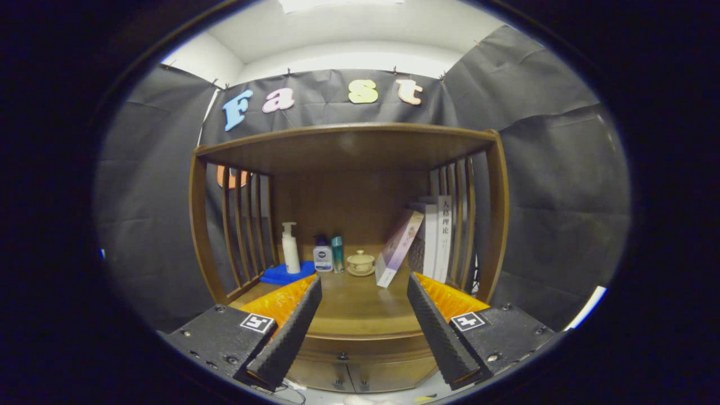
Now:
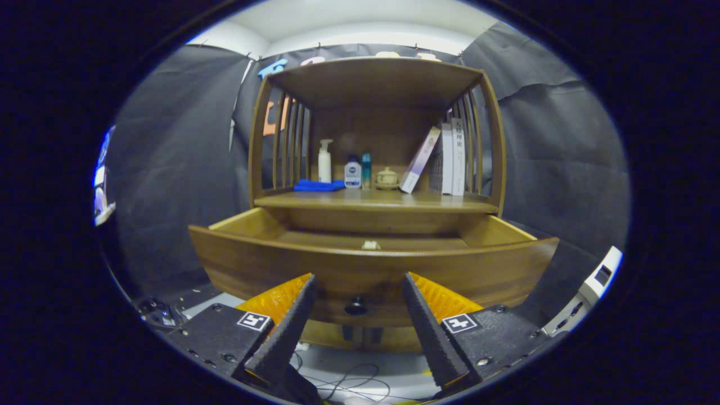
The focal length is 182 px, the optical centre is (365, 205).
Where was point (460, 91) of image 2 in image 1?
[454, 157]
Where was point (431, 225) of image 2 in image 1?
hidden
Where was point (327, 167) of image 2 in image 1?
[293, 254]
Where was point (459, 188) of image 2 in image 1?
[440, 278]
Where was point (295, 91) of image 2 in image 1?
[245, 165]
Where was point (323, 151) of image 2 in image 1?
[286, 235]
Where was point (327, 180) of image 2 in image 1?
[295, 268]
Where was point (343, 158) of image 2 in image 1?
[311, 238]
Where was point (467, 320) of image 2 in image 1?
on the gripper
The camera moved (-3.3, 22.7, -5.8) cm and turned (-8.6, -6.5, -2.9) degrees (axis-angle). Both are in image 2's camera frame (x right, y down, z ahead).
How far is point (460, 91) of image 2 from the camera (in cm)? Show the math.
Match in image 1: (454, 157)
Lens distortion: too large to triangulate
Estimated depth ≈ 38.1 cm
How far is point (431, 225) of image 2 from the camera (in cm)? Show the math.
Match in image 1: hidden, so can't triangulate
Estimated depth ≈ 45.7 cm
